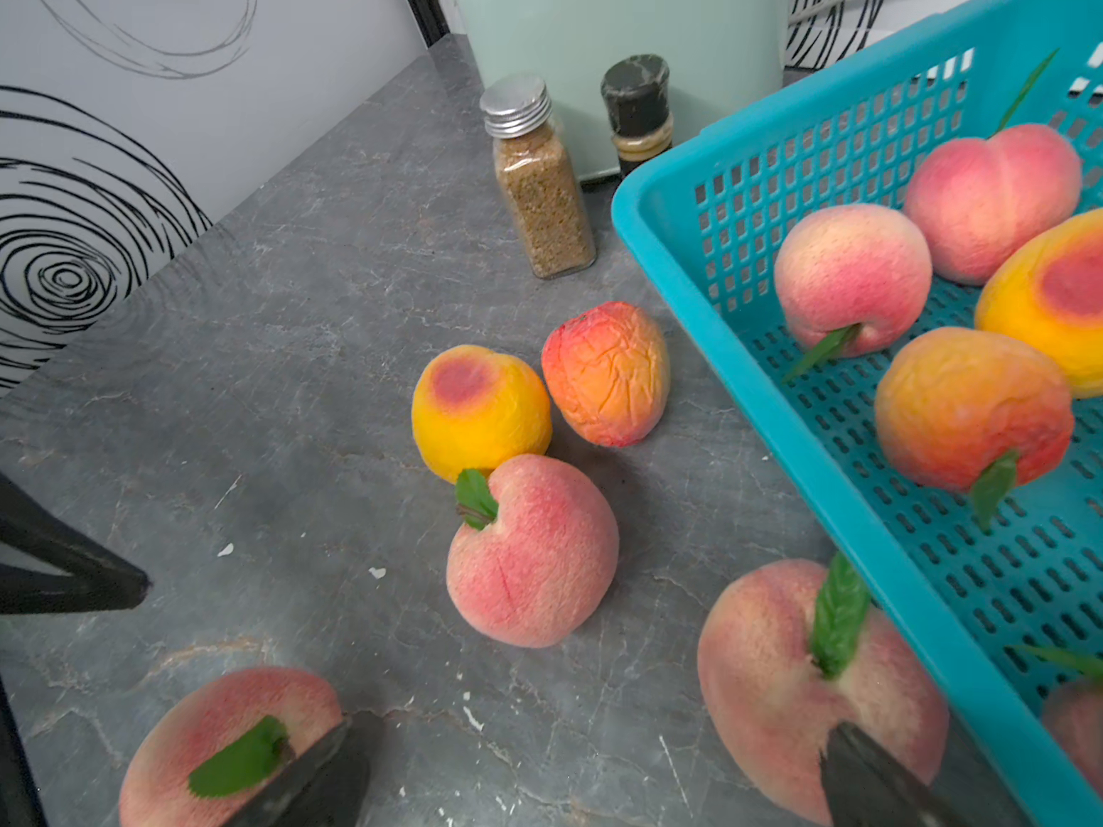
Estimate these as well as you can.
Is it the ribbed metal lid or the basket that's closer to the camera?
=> the basket
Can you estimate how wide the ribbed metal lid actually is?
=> about 1.6 inches
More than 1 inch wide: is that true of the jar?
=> yes
